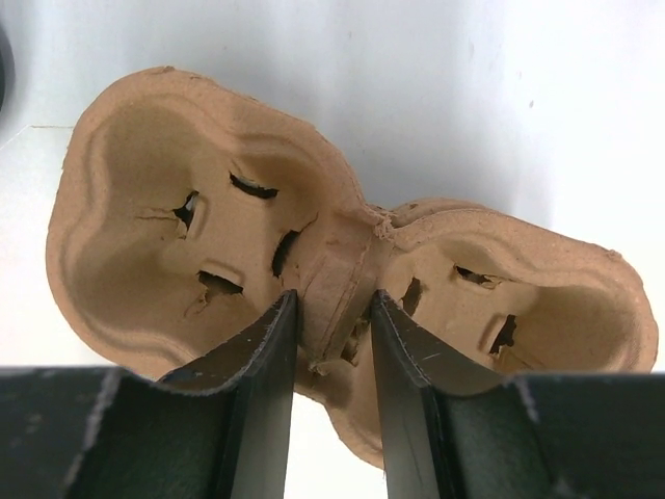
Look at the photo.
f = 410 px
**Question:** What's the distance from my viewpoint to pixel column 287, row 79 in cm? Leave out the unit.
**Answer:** 19.7

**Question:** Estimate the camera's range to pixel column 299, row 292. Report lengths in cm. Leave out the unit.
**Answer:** 13.9

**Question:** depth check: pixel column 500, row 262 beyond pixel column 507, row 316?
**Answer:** No

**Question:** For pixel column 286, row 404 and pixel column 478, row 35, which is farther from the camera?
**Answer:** pixel column 478, row 35

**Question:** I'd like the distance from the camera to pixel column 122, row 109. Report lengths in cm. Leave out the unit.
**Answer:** 12.7

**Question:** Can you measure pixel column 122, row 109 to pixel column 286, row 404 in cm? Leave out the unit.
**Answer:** 10.3

